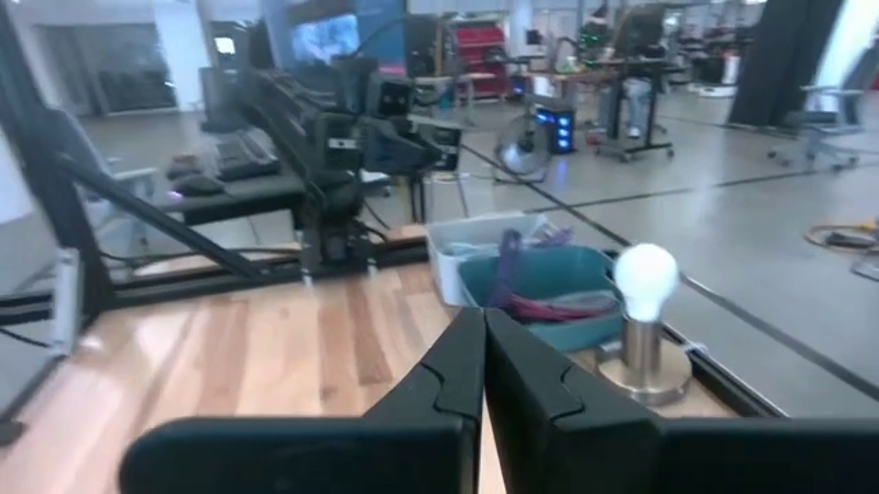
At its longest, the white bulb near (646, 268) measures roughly 7.7 cm.
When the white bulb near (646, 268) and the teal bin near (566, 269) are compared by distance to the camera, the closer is the white bulb.
